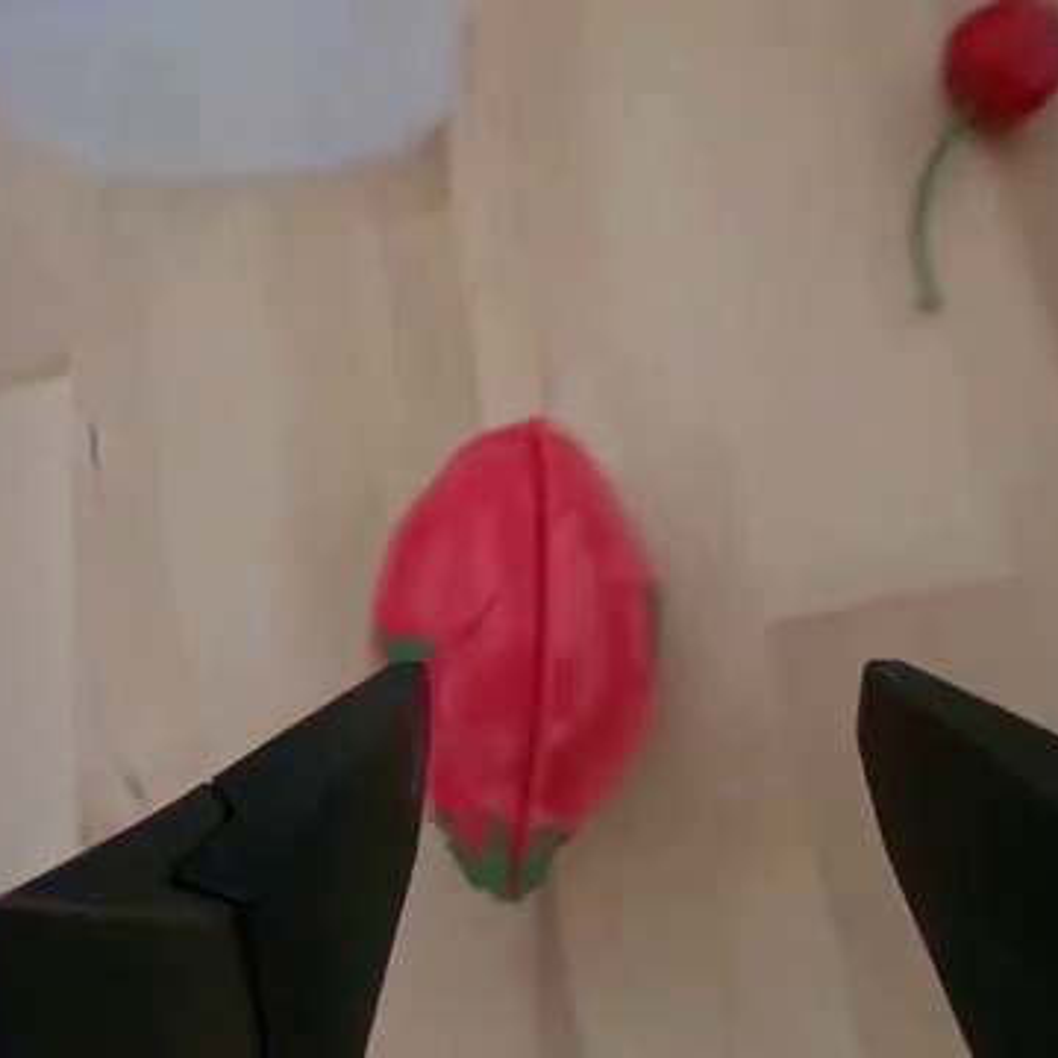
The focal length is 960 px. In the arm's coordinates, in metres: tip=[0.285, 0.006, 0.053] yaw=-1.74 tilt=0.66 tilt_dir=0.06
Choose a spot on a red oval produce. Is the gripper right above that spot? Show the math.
Red oval produce: pixel (521, 653)
Where the gripper would land: (696, 743)
Gap right in the image ≈ -0.023 m
Gap up in the image ≈ 0.009 m
Image right, in the arm's axes = (cos(yaw), sin(yaw)) = (cos(-1.74), sin(-1.74)) = (-0.168, -0.986)
Image up, in the arm's axes = (-sin(yaw), cos(yaw)) = (0.986, -0.168)
Move = gap right × image right + gap up × image up = -0.023 × (-0.168, -0.986) + 0.009 × (0.986, -0.168) = (0.013, 0.021) m
New position = tip + move = (0.285, 0.006) + (0.013, 0.021) = (0.298, 0.027) m
Distance to move = √(0.013² + 0.021²) = 0.025 m
Lined up (within 0.02 m)? 0.025 ≥ 0.02, so no
